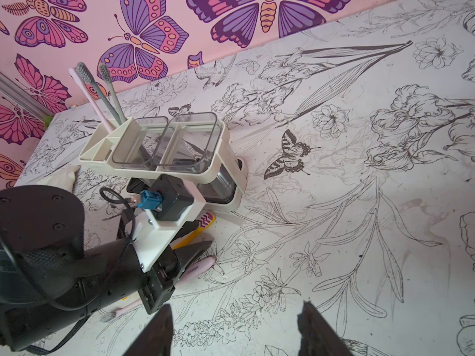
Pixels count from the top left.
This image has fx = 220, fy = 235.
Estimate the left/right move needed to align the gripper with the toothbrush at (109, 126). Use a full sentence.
Taken left-right from the claw, the toothbrush at (109, 126) is located 0.207 m to the left.
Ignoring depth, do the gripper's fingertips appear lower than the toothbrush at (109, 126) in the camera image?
Yes.
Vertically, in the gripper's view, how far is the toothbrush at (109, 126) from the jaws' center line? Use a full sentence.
In the gripper frame, the vertical correction needed to align with the toothbrush at (109, 126) is 0.016 m up.
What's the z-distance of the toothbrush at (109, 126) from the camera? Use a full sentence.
The toothbrush at (109, 126) appears at a camera distance of 0.356 m.
